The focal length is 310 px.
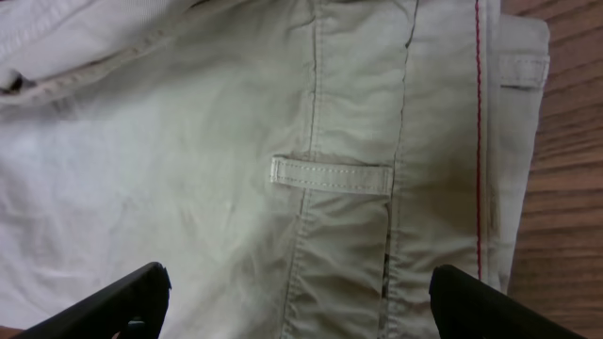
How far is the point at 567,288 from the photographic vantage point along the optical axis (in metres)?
0.14

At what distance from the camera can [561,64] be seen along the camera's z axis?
131 millimetres

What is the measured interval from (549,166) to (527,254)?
0.04 meters

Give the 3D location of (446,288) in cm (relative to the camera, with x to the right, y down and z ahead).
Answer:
(4.2, 3.4, 8.6)

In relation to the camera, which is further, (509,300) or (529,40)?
(529,40)

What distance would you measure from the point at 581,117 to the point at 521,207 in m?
0.05

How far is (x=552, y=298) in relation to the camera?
0.471 ft

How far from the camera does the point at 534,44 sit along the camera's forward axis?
0.430 ft

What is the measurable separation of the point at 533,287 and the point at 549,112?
8.3 cm

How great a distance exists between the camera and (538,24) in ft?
0.43

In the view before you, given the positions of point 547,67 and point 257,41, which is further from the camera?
point 257,41

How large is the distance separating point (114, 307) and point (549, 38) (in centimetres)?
18.5

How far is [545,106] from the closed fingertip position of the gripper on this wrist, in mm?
133

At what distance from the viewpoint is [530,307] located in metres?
0.15

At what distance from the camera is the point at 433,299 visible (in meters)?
0.09

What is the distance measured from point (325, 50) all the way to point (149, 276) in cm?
13.1

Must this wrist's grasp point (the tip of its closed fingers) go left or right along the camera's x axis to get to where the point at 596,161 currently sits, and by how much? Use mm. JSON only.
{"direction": "right", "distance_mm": 130}

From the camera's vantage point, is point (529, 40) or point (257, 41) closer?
point (529, 40)

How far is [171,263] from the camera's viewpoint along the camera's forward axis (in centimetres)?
20.8

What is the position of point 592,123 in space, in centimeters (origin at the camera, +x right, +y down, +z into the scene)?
(12.6, -1.9, 13.0)

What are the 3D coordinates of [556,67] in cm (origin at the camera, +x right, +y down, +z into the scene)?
(11.2, -4.4, 13.2)

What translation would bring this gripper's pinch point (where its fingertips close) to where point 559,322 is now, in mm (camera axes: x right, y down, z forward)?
(124, 38, 49)

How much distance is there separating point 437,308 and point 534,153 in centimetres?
9.5

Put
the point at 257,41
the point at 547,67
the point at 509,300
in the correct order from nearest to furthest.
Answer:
the point at 509,300
the point at 547,67
the point at 257,41

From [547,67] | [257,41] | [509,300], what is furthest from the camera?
[257,41]

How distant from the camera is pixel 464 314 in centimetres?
7.7

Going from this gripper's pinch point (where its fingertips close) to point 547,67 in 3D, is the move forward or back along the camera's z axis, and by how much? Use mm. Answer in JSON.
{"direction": "forward", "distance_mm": 36}
